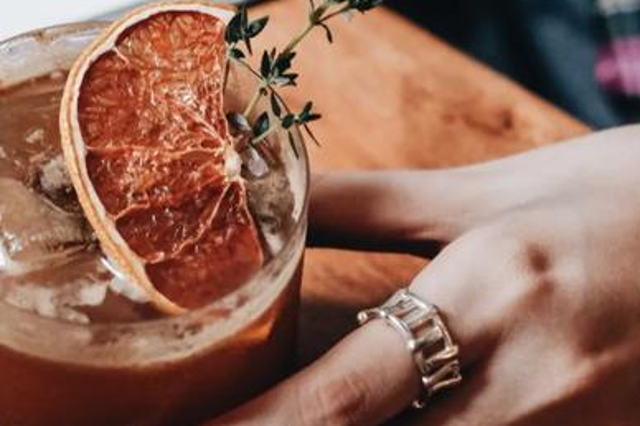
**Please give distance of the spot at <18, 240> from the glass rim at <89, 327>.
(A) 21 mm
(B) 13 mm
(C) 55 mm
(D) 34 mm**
D

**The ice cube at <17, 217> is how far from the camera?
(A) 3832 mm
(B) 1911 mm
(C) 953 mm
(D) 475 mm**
D

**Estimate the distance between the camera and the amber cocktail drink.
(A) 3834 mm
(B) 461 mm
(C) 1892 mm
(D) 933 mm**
B

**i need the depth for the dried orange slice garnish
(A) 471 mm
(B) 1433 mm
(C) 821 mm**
A

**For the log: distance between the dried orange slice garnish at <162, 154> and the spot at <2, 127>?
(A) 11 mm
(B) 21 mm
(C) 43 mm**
C

